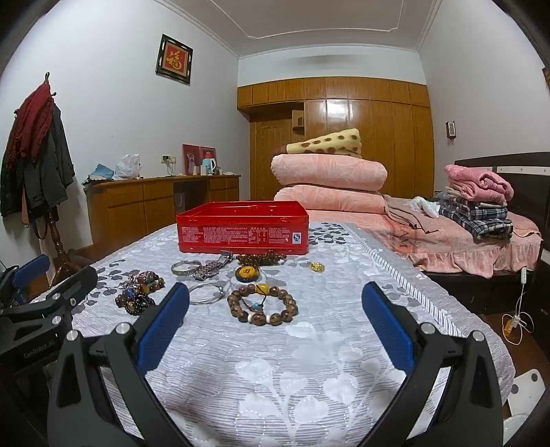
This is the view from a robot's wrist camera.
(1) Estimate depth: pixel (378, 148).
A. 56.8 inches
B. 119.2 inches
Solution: B
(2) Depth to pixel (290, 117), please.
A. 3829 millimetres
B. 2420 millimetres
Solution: A
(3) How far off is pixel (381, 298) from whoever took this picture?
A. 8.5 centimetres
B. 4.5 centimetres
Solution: A
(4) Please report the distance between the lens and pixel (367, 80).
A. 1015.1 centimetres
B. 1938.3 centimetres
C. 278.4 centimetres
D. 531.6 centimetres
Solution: C
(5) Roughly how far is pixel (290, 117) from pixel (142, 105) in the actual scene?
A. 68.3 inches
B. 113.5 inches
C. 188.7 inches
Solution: B
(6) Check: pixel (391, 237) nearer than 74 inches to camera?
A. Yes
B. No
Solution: A
